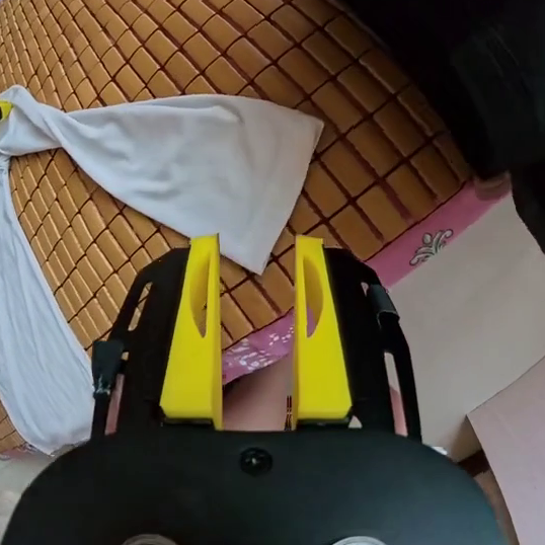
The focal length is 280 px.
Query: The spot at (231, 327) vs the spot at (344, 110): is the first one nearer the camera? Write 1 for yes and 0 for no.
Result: 0
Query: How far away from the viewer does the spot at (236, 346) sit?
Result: ~27.1 cm
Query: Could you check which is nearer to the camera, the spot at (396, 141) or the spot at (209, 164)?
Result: the spot at (396, 141)
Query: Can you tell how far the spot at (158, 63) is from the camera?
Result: ~22.0 cm
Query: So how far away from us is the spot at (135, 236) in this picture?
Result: ~27.1 cm
